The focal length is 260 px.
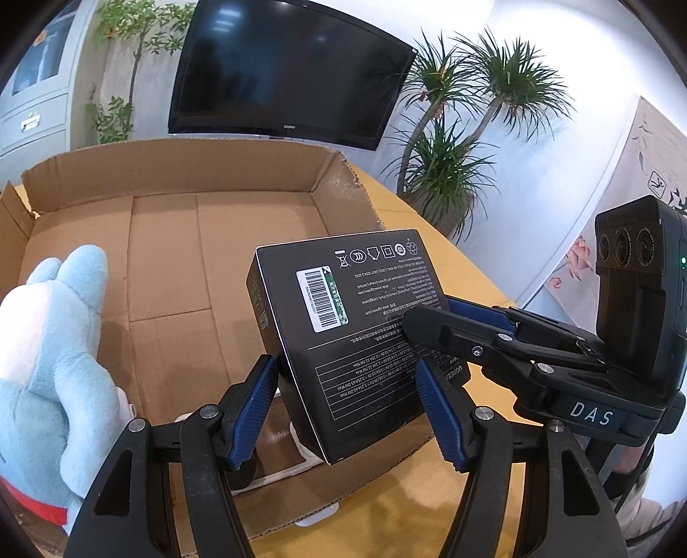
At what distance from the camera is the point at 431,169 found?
137.0cm

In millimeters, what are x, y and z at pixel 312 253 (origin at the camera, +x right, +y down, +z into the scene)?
(-14, -17, 124)

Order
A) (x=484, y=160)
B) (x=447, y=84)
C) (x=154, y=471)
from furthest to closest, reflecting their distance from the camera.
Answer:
(x=484, y=160)
(x=447, y=84)
(x=154, y=471)

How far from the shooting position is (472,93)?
111.7 cm

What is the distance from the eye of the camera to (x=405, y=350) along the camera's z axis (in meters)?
0.130

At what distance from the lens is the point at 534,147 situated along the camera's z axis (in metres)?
1.315

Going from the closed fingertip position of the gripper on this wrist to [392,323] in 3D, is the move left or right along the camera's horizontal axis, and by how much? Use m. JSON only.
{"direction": "right", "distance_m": 0.025}

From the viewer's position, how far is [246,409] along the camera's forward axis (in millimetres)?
79

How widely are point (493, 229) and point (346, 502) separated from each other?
1958mm

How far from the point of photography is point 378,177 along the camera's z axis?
1716 millimetres

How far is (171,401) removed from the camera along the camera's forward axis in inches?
7.07

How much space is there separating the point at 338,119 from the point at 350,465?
57.77 inches

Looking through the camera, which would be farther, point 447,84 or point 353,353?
point 447,84

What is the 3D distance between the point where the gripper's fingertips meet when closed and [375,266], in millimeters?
49

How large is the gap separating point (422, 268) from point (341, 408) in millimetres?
92

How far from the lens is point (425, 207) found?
1.521 metres

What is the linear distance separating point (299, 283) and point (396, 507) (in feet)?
0.816

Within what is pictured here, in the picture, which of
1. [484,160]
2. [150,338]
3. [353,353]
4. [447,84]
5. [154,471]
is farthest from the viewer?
[484,160]

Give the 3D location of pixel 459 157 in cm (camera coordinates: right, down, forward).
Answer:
(67.8, -76.1, 131.1)

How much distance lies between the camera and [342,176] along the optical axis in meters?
0.349

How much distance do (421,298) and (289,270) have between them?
7.5cm

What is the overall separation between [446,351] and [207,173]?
12.90 inches

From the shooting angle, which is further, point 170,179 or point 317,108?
point 317,108

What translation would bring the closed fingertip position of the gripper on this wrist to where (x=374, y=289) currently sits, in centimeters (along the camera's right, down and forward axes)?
(1.6, -3.4, 0.3)

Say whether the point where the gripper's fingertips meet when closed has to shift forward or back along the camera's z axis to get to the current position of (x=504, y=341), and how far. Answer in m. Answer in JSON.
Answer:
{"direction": "back", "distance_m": 0.035}

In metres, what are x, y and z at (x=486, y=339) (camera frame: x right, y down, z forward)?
(0.064, 0.023, 0.105)

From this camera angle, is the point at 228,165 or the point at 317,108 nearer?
the point at 228,165
